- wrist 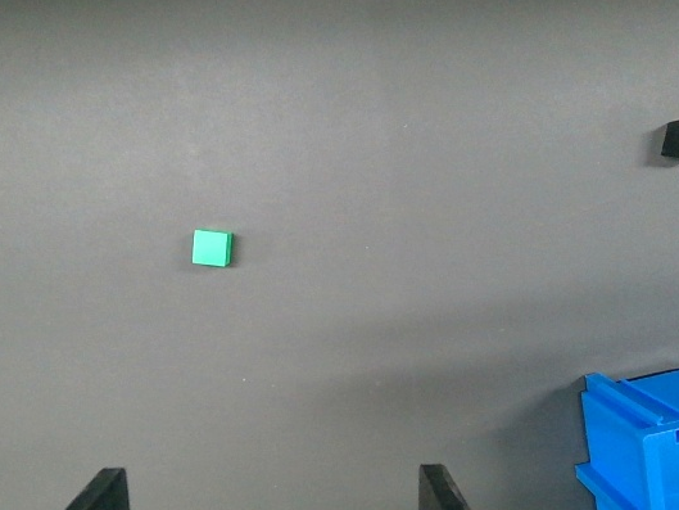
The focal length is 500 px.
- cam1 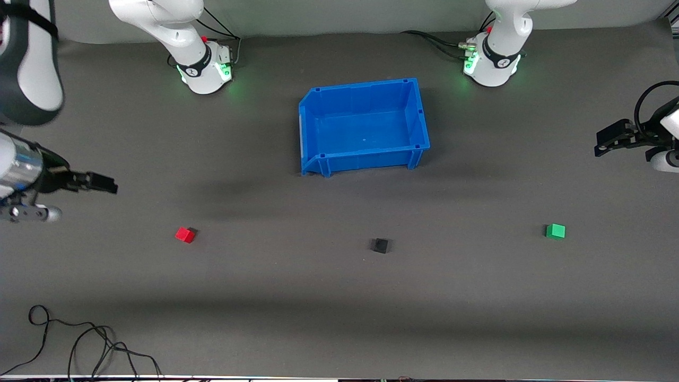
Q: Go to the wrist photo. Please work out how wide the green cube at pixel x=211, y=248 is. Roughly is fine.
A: Something like 4 cm.
